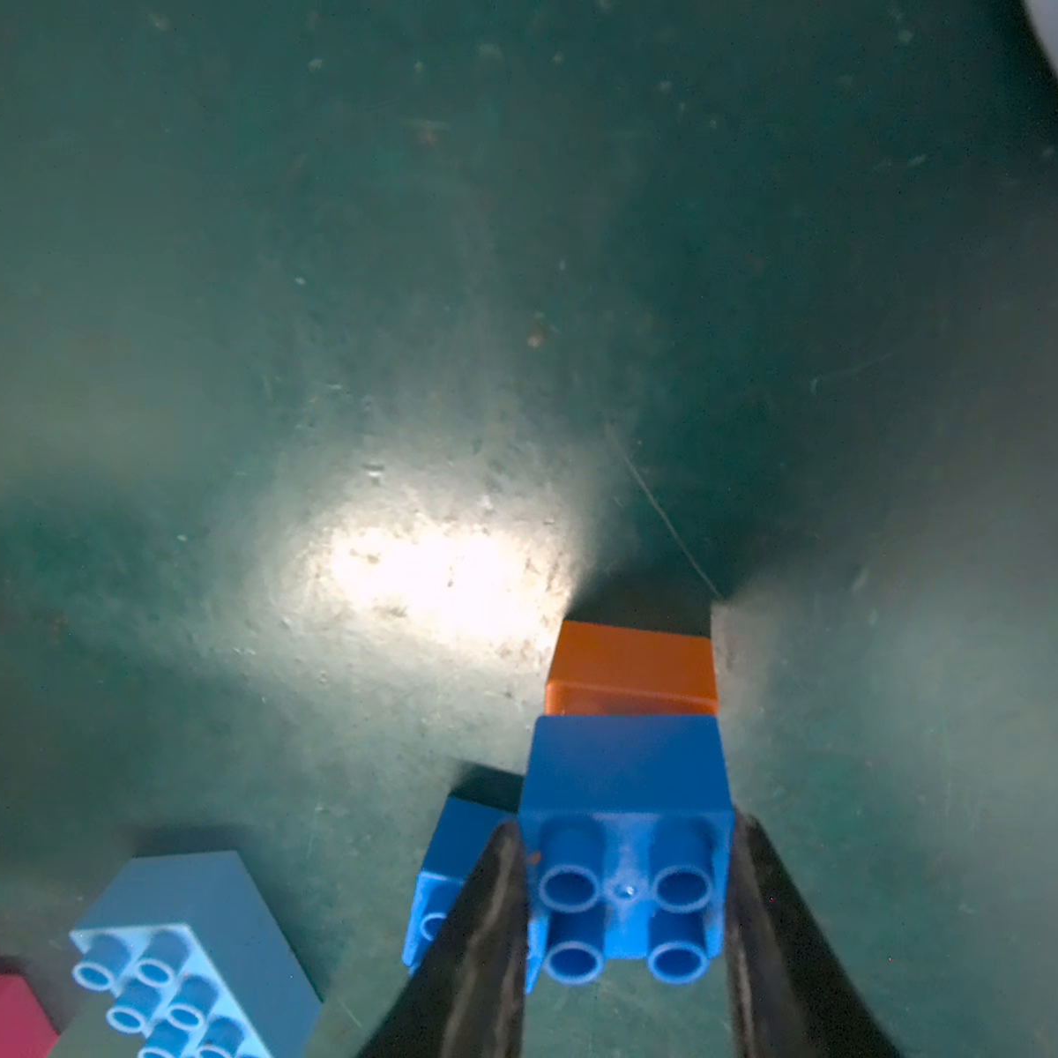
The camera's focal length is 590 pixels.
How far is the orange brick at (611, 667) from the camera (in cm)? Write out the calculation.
Physical size ≈ 3.2 cm
Endpoints: (550, 667), (713, 667)
Size in pixels = 713 - 550 = 163 px
Depth = focal length × physical size / size in pixels = 590 × 3.2 / 163 = 11.6 cm
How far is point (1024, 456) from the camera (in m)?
0.108
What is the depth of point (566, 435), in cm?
11.3
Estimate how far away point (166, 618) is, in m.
0.135
